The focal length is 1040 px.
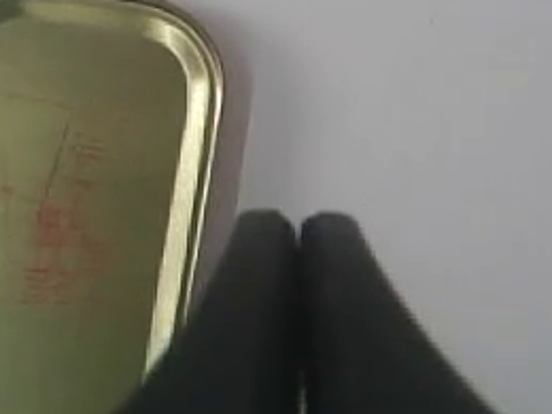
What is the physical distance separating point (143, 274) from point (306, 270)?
207mm

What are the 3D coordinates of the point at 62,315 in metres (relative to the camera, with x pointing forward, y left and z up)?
(0.305, 0.060, -0.030)

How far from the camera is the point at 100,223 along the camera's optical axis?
1.004 ft

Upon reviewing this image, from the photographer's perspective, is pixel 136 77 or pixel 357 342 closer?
pixel 357 342

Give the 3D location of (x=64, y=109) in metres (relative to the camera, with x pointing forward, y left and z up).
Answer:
(0.307, 0.062, 0.029)

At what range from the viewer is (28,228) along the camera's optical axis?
30.7cm

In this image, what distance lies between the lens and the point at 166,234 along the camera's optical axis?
1.000ft

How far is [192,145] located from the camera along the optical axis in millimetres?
305

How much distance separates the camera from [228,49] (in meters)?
0.306

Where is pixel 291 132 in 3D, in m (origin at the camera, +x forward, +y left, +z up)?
(0.305, -0.005, 0.022)

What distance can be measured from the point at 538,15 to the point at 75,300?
157 millimetres

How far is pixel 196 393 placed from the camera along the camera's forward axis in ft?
0.275

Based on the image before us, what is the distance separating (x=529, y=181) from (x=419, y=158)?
32mm

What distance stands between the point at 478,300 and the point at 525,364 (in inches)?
0.83

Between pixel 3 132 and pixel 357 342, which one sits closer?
pixel 357 342

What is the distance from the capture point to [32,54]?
0.307 m

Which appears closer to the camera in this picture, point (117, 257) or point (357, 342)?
point (357, 342)

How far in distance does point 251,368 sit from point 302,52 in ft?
0.742

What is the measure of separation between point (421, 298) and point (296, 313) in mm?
210

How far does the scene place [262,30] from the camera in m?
0.306

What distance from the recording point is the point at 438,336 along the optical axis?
0.989 ft
